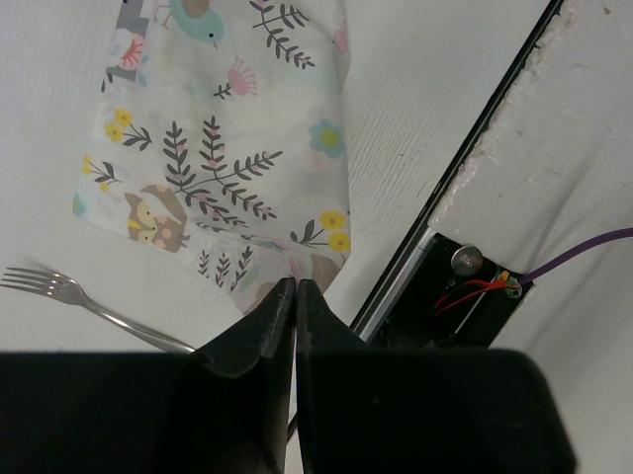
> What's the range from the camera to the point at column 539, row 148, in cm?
I'd estimate 32.6 cm.
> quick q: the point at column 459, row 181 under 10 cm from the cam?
No.
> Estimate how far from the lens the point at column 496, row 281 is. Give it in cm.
Maybe 34.1 cm.
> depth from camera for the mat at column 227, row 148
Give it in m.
Approximately 0.251 m.
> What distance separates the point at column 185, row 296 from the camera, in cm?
Looks like 36.0 cm.
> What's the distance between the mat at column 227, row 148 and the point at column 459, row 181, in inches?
I get 7.9 in.
